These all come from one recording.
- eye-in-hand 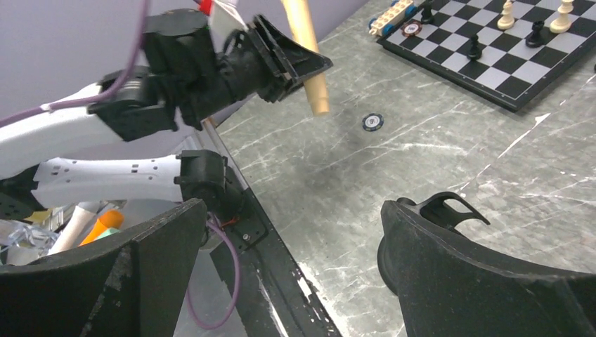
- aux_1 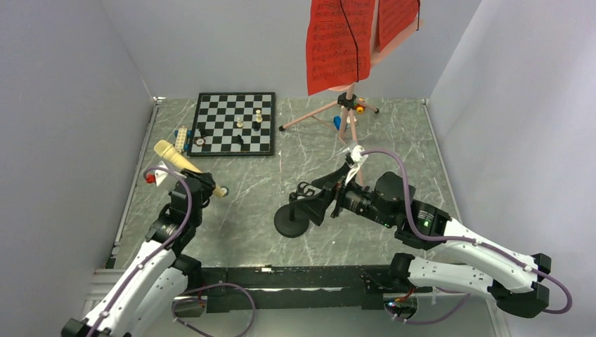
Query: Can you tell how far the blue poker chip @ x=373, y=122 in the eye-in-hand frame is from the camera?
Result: 22.1 in
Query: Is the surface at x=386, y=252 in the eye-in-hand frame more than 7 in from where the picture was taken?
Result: yes
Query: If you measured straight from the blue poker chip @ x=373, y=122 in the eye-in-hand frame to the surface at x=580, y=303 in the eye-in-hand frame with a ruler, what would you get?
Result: 21.0 in
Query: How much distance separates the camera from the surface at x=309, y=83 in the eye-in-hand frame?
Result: 16.9 in
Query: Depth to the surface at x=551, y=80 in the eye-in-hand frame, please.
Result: 17.4 in
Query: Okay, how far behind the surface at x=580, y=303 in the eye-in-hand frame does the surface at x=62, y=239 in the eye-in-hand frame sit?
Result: 26.9 in
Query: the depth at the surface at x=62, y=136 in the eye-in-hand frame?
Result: 14.0 in
